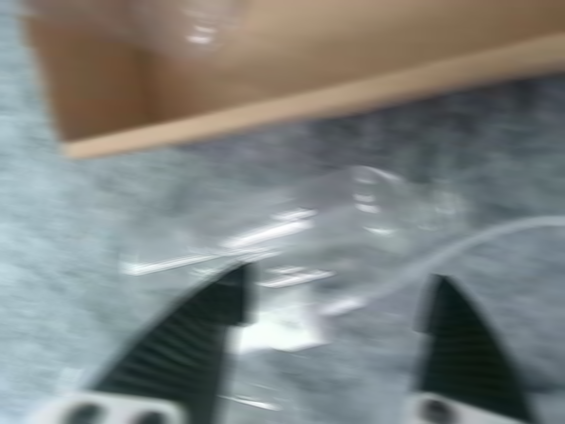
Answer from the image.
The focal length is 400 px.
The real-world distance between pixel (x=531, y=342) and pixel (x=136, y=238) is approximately 165 mm.
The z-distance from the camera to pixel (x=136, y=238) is 180 mm.
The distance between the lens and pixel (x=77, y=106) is 125 mm.
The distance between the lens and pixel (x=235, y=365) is 177 mm.
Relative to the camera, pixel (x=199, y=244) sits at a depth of 172 mm.
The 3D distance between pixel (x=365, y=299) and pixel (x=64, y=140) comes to 118 mm.
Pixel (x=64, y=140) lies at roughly 118 mm from the camera.
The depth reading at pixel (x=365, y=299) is 157 mm.
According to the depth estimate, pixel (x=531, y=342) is 144 mm from the camera.
